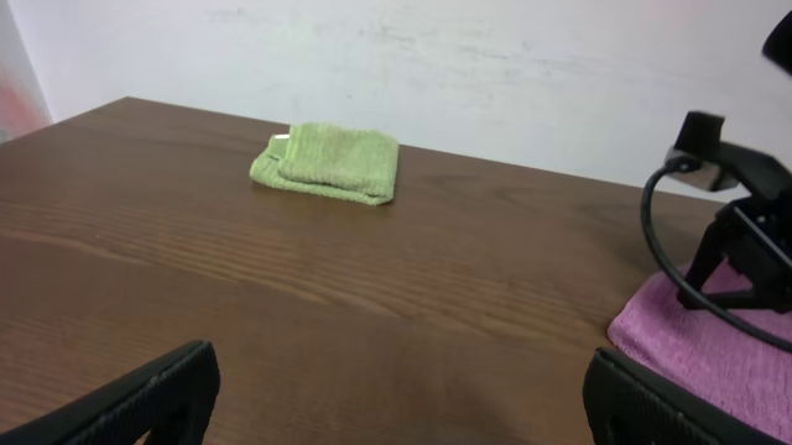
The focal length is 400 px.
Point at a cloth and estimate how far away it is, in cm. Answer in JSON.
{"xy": [334, 161], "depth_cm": 48.2}
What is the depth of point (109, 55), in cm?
63.1
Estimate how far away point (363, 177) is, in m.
0.466
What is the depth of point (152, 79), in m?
0.643
